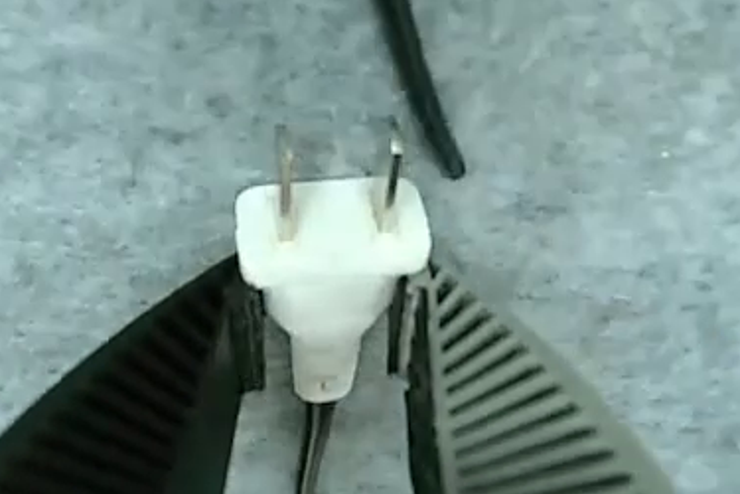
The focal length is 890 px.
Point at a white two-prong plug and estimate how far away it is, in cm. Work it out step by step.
Pixel: (326, 247)
Endpoints: (242, 266), (427, 263)
Size in the image = √((427 − 242)² + (266 − 263)²) = 185 px
Actual size ≈ 2.1 cm
Distance = focal length × actual size ÷ size in the image = 890 × 2.1 ÷ 185 = 10.1 cm
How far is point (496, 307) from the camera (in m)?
0.106
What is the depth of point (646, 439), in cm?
14.5
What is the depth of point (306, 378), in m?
0.123
